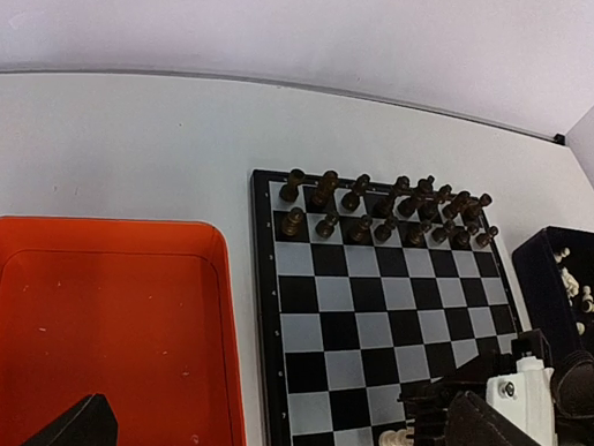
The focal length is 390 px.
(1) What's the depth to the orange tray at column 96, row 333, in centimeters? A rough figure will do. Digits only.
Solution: 26
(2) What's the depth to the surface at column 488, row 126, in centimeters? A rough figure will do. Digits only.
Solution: 59
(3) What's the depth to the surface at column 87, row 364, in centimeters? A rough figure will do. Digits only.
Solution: 25
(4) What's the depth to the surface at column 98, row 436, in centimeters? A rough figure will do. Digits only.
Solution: 8
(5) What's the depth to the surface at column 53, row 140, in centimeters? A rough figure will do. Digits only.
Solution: 34
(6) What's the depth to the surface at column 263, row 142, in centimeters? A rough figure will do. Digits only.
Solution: 41
